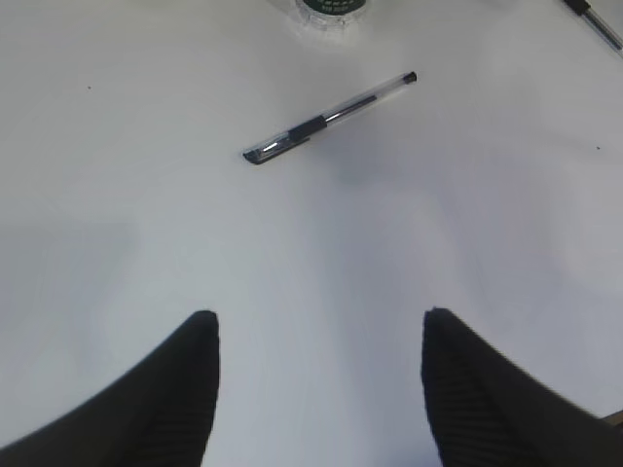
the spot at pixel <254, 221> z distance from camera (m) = 0.359
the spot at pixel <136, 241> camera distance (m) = 0.350
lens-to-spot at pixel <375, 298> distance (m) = 0.356
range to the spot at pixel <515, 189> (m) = 0.378
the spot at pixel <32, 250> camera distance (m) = 0.344
